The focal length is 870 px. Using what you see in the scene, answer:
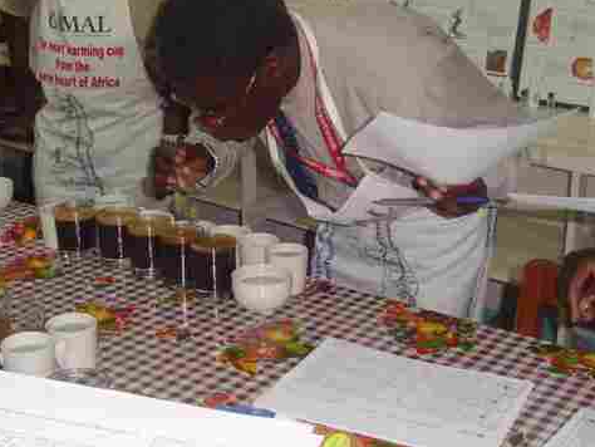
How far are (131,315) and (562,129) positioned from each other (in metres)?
1.78

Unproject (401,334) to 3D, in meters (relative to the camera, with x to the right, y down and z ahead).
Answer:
(0.18, 0.20, 1.57)

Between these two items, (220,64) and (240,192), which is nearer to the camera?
(220,64)

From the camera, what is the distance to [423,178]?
5.41ft

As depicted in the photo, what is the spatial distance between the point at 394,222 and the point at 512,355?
0.49 meters

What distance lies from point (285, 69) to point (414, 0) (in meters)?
1.92

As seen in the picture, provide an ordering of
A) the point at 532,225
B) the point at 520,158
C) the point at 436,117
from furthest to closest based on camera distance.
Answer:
1. the point at 532,225
2. the point at 520,158
3. the point at 436,117

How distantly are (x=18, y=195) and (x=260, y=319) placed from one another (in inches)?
123

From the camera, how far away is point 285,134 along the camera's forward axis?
1873mm

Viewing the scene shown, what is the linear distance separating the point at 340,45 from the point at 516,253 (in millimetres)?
1600

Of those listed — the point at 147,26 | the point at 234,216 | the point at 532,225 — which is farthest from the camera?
the point at 234,216

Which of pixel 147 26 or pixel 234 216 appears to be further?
pixel 234 216

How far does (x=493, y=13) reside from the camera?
3.19 metres

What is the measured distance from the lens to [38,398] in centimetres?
94

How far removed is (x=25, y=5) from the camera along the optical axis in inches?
111

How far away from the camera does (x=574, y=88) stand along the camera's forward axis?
3067 millimetres

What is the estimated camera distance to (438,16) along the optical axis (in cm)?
331

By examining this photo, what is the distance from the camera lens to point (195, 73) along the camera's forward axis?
4.78ft

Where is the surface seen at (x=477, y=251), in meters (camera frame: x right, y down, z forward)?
(0.41, 0.06, 1.98)

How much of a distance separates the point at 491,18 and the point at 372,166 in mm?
1628

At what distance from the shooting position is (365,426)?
126 cm

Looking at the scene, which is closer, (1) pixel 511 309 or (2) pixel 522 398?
(2) pixel 522 398

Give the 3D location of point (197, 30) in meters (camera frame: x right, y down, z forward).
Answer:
(-0.16, -0.32, 1.43)
